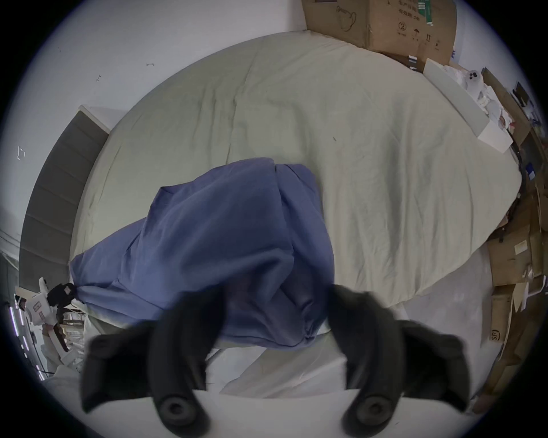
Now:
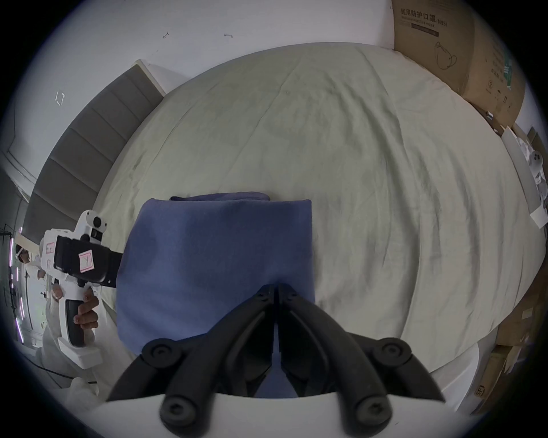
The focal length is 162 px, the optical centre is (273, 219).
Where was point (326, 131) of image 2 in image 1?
[183, 143]
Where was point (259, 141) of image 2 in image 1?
[148, 166]
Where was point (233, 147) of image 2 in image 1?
[137, 175]
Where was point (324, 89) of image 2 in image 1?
[198, 102]
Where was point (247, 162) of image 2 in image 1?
[141, 184]
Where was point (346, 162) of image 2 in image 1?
[187, 163]
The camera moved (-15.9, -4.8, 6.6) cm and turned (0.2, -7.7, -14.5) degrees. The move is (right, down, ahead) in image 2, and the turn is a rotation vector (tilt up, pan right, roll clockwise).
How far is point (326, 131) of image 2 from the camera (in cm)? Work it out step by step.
Match in image 1: (183, 143)
Lens distortion: too large to triangulate
Depth by eye ≈ 18.9 cm
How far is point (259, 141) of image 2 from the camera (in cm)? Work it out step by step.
Match in image 1: (148, 166)
Lens distortion: too large to triangulate
Depth by eye ≈ 21.1 cm
